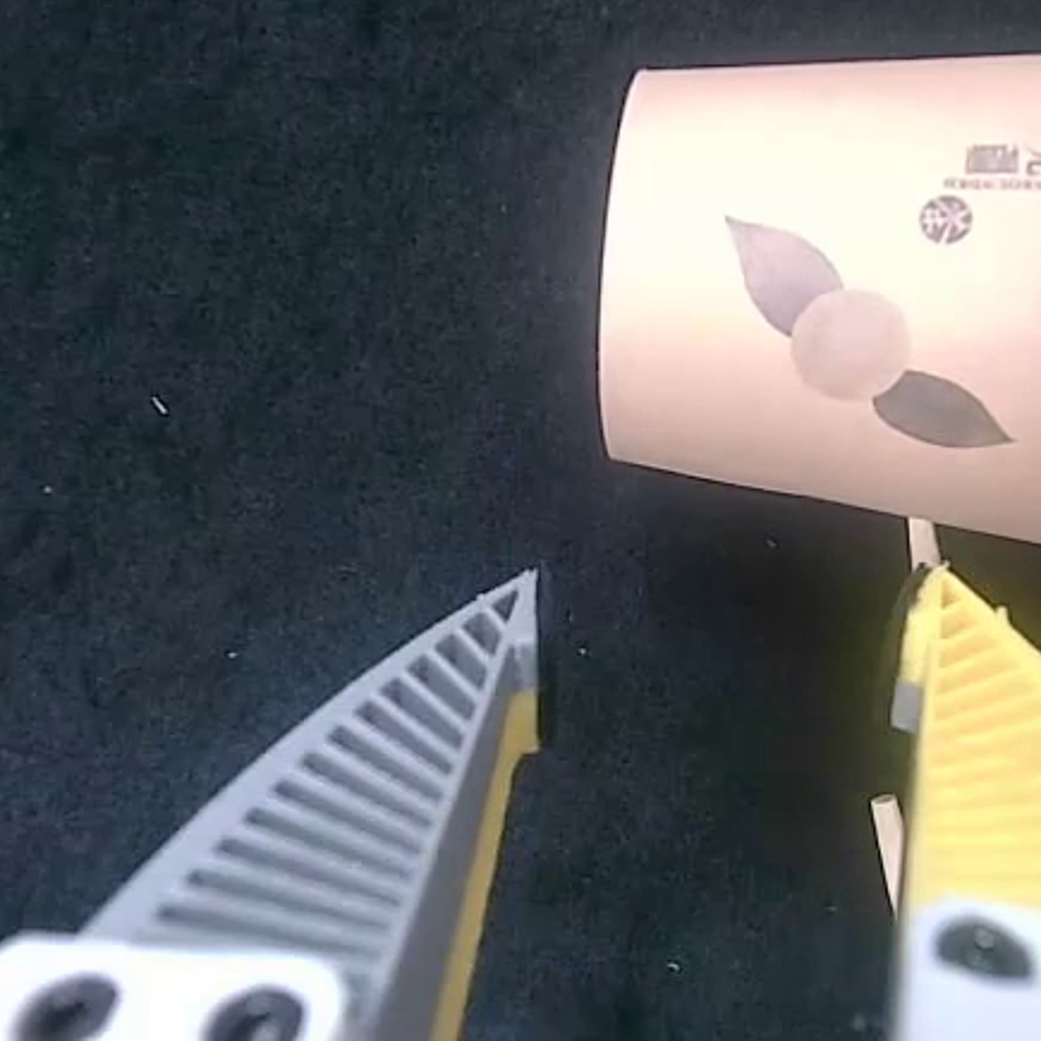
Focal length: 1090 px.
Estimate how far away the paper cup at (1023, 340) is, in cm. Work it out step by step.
True span ≈ 5.6 cm
Opposite edges: (1023, 56), (1023, 539)
Span in pixels = 539 - 56 = 483 px
Depth = focal length · true span / span in pixels = 1090 · 5.6 / 483 = 12.6 cm
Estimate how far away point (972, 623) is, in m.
0.116
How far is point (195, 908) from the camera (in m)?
0.082
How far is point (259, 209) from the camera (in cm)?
18.0
